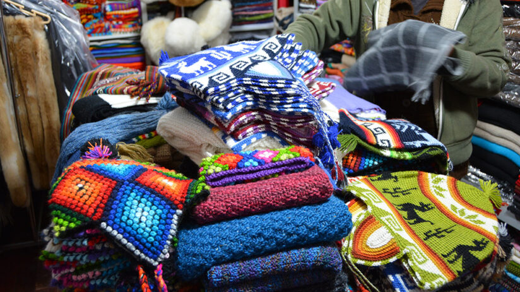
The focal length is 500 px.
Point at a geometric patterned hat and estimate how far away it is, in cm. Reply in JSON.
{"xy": [124, 203], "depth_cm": 82.0}
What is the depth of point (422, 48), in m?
1.068
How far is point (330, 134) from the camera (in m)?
1.007
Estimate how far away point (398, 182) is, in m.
1.061
